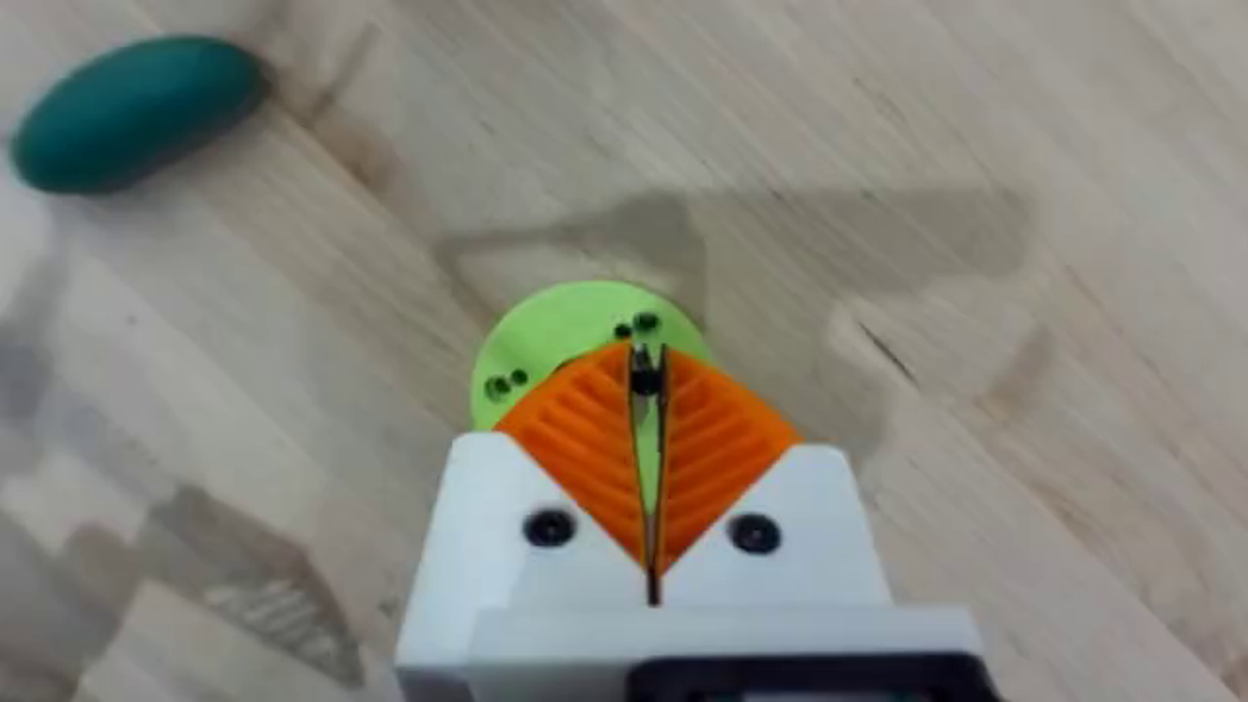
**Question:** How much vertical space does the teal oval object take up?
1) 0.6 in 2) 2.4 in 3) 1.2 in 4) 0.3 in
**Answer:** 3

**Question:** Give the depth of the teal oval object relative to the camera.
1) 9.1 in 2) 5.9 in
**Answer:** 1

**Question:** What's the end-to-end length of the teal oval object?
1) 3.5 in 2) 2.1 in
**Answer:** 1

